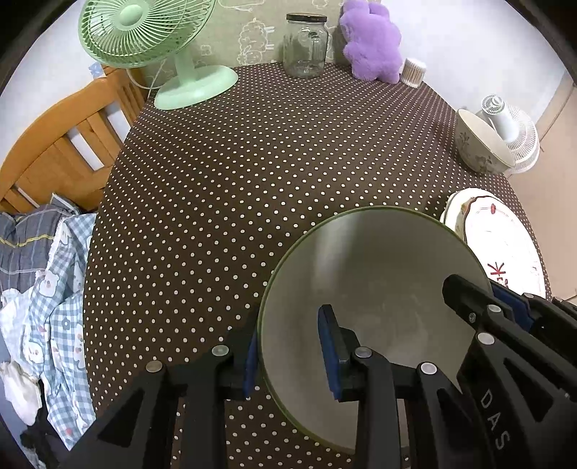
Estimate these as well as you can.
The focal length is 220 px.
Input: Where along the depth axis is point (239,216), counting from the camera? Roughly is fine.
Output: 0.20 metres.
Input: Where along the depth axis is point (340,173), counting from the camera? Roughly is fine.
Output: 0.23 metres.
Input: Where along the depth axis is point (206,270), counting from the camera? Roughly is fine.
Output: 0.18 metres.
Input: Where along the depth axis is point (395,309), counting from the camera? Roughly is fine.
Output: 0.13 metres.
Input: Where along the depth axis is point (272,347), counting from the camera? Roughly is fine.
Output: 0.09 metres.
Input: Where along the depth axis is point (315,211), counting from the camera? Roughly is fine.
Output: 0.21 metres.
